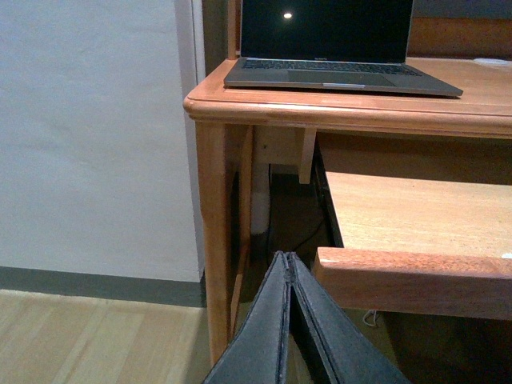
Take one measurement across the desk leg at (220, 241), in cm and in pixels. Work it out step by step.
Physical span: about 3.7 cm
Edge pixels: (205, 243), (230, 241)
Apparent span = sqrt((230 - 205)^2 + (243 - 241)^2) = 25 px
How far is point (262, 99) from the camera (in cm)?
36.4
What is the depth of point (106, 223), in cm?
84.0
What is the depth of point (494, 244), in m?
0.276
